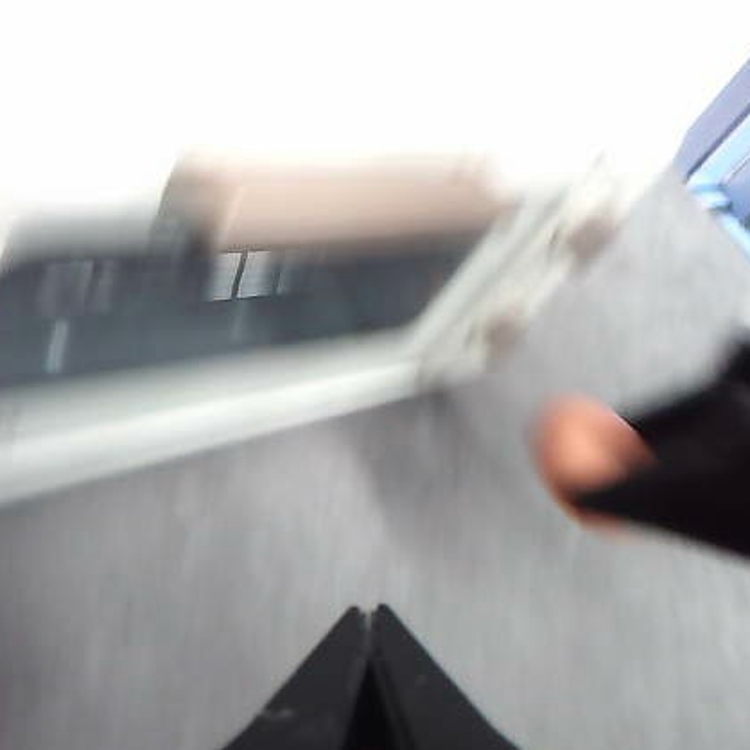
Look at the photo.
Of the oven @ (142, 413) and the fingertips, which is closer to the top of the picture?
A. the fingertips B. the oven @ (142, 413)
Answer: B
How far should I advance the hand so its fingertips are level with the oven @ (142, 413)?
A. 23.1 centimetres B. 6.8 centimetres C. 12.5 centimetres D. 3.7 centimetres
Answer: A
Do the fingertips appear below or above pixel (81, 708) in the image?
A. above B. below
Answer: A
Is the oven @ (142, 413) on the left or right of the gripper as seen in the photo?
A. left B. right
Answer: A
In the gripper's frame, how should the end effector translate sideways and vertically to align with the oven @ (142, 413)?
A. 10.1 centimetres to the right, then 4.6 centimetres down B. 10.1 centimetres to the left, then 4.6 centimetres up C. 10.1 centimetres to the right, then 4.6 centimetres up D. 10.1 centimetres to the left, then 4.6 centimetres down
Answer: D
